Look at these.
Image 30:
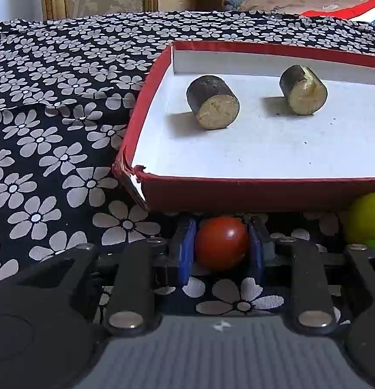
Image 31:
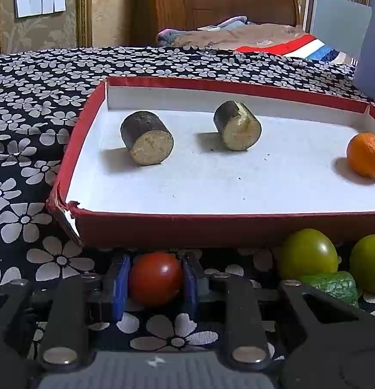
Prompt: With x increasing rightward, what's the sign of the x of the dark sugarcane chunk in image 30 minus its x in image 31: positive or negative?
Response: positive

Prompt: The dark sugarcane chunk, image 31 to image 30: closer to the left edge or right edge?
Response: right edge

